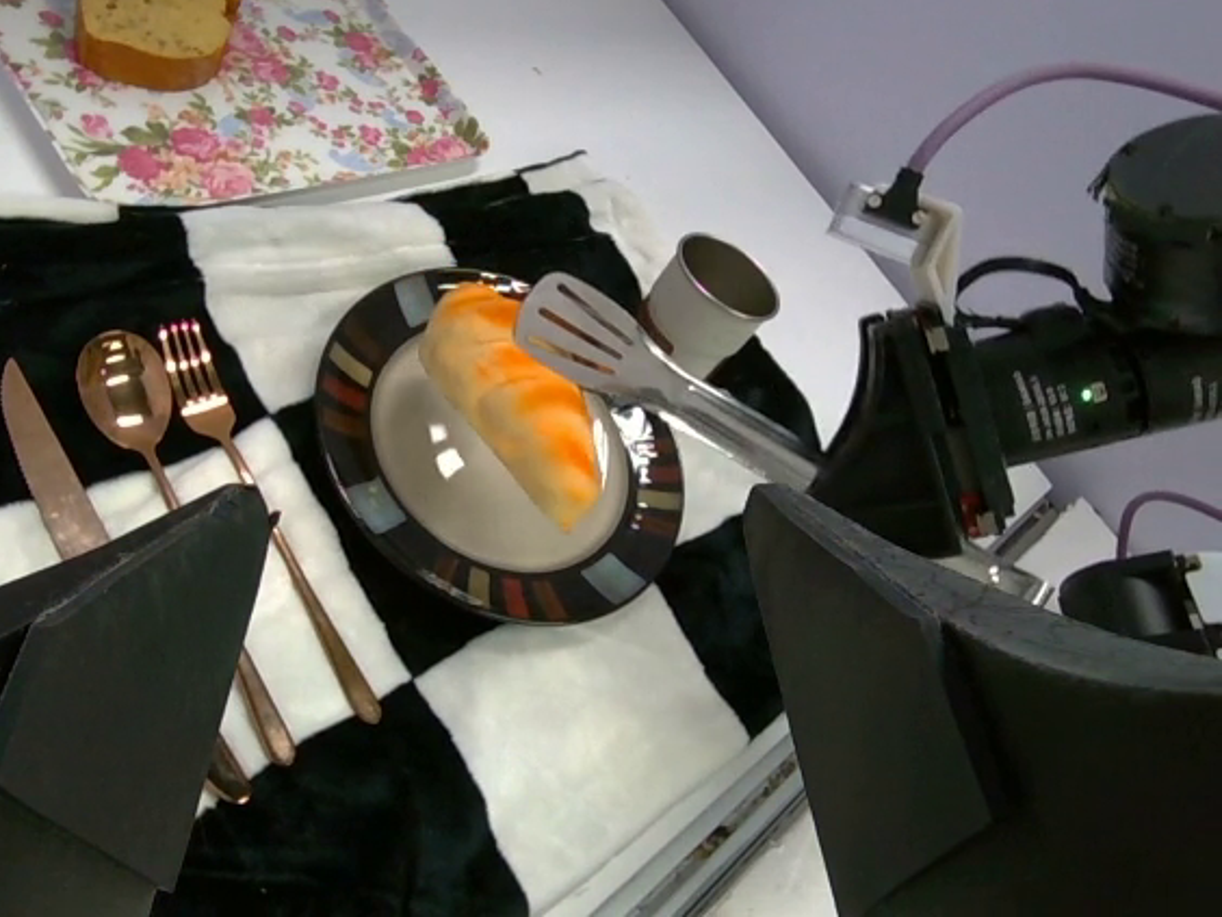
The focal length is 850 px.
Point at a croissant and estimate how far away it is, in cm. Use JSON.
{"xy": [531, 417], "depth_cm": 37.7}
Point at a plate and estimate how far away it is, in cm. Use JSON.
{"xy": [425, 488], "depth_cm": 44.1}
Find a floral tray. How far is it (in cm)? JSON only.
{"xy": [323, 94], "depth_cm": 59.9}
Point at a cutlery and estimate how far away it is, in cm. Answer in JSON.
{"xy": [198, 391], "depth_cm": 41.4}
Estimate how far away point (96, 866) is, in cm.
9.1
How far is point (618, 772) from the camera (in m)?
0.413
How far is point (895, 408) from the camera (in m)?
0.343
